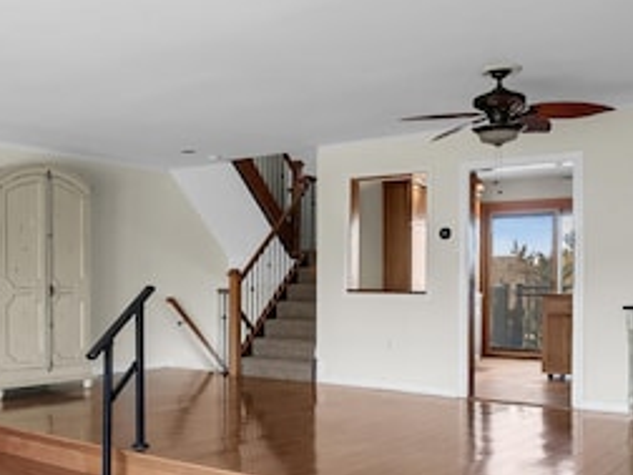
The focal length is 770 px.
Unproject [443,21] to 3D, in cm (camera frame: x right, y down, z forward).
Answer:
(66, -119, 468)

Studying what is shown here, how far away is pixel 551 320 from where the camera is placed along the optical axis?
9.54 m

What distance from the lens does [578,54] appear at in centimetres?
550

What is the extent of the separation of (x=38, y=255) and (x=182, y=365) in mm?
3380

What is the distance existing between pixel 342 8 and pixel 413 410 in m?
3.60

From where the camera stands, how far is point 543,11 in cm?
462

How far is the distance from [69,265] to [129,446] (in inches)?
114

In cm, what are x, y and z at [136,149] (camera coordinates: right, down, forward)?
(-197, -96, 834)

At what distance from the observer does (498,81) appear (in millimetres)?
5715

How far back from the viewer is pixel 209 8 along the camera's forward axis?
4.23m

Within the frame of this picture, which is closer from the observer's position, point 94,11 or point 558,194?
point 94,11

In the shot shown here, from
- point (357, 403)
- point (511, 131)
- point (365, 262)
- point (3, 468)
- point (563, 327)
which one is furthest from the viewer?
point (365, 262)

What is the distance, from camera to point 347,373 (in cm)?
826

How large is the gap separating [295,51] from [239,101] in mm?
1388

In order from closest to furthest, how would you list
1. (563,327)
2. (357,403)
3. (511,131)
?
(511,131) < (357,403) < (563,327)

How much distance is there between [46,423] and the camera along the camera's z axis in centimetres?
559

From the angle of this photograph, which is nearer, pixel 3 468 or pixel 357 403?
pixel 3 468

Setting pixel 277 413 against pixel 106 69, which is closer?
pixel 106 69

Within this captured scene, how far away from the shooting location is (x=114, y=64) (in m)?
5.15

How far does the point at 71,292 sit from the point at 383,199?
5.20 meters

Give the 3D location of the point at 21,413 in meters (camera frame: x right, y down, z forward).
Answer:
(-2.43, 1.45, 5.99)

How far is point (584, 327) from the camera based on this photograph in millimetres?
7230

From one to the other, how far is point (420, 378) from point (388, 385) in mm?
353
